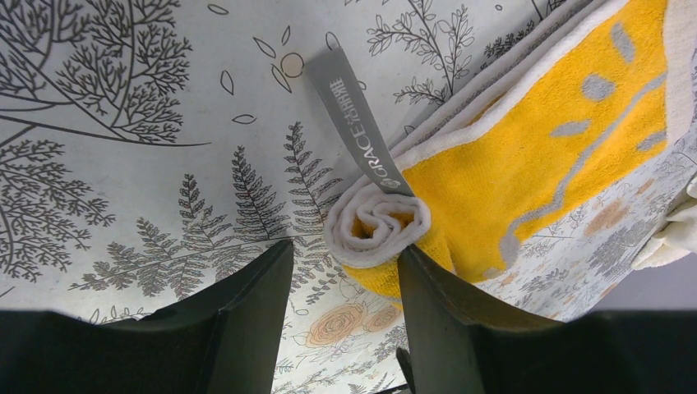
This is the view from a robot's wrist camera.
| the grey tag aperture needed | 1.3 centimetres. |
